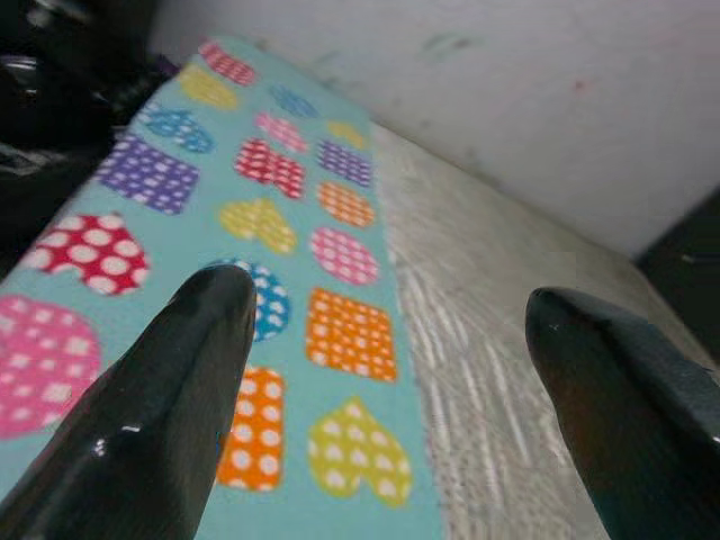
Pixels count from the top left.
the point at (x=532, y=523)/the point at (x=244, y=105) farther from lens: point at (x=244, y=105)
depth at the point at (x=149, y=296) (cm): 51.1
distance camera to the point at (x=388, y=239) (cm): 89.9
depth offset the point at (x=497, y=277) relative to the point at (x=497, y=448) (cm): 40.9
